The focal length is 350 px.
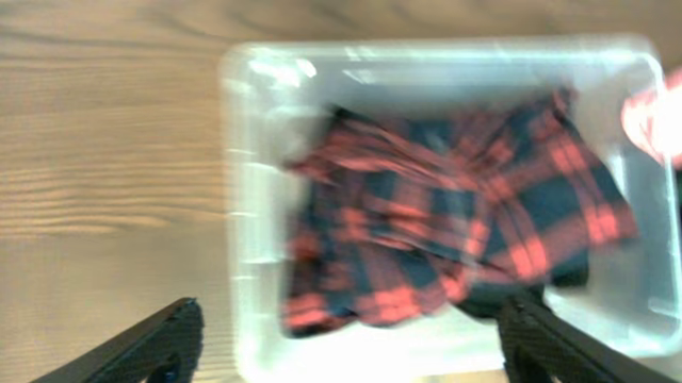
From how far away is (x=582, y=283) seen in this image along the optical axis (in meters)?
0.379

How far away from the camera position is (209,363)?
15.50 inches

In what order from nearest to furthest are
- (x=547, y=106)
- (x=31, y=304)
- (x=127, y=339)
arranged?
(x=127, y=339)
(x=547, y=106)
(x=31, y=304)

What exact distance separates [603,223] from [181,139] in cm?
44.8

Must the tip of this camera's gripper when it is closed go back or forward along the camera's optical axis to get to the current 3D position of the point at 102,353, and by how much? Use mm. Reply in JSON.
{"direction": "back", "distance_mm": 30}

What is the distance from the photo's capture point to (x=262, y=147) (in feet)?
1.130

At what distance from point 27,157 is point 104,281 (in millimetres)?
166

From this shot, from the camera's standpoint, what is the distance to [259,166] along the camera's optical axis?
0.325 m

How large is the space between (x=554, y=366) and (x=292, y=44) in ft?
1.409

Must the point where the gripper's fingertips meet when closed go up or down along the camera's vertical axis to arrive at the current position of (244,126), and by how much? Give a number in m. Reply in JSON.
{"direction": "up", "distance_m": 0.089}

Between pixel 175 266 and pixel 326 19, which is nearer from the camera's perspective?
pixel 175 266

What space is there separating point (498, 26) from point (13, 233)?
633 mm

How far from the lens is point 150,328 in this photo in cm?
7.6

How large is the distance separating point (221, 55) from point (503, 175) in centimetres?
34.4

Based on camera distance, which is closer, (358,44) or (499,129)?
(499,129)

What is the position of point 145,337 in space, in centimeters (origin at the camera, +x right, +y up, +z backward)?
(-4.3, -3.1, -7.4)

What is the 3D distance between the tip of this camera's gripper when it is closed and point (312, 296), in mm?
222

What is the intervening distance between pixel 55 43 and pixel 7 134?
0.388 ft

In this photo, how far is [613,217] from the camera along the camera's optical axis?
1.031 ft

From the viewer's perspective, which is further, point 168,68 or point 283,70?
point 168,68

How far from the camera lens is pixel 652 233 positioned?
318 millimetres

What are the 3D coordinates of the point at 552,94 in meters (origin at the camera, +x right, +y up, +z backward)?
(0.207, 0.097, -0.339)

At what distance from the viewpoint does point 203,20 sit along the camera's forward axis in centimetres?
41.6

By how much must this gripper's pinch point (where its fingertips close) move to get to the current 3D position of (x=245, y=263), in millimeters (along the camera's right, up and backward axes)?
(-80, -25, -190)

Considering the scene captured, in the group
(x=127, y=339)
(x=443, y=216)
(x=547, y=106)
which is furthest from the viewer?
(x=547, y=106)

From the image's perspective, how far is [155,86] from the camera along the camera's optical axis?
406 mm

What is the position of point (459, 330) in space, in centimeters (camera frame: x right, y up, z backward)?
(13.6, -16.1, -40.2)
